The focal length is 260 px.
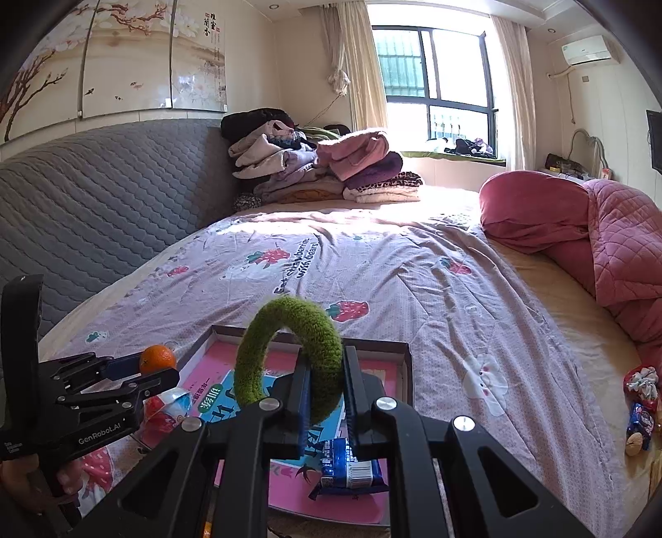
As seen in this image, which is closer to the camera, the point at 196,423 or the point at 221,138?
the point at 196,423

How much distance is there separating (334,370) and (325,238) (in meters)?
0.614

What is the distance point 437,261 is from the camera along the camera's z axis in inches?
20.37

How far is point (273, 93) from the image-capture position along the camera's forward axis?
202.6 centimetres

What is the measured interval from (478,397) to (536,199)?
614 millimetres

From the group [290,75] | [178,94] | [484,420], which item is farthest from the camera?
[290,75]

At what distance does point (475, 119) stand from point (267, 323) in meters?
3.713

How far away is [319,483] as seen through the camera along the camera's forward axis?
0.559 ft

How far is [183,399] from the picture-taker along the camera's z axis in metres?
0.238

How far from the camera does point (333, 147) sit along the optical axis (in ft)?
3.497

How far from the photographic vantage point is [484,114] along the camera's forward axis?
2262 mm

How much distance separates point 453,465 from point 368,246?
0.602 metres

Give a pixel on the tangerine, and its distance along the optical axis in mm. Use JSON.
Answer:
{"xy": [157, 359], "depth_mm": 172}

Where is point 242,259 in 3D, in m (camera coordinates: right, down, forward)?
(-0.224, -0.079, 0.632)

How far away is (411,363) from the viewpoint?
0.914ft

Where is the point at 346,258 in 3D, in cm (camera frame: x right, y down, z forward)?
(4.2, -7.3, 58.9)

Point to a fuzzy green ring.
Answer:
[286, 327]

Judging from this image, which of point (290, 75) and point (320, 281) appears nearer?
point (320, 281)

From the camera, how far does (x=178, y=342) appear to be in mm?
373
